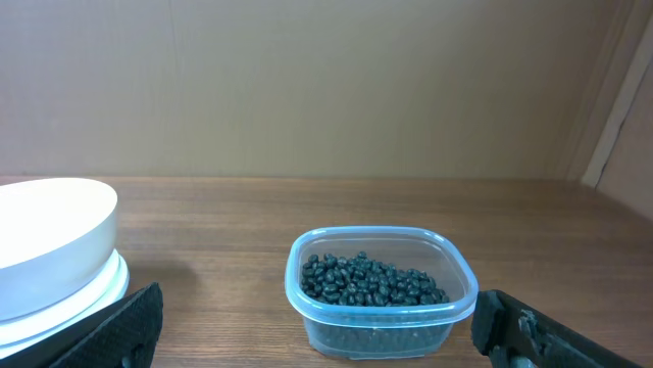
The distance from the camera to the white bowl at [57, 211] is 14 in.
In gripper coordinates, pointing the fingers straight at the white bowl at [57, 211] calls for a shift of 12 in left and 4 in down.
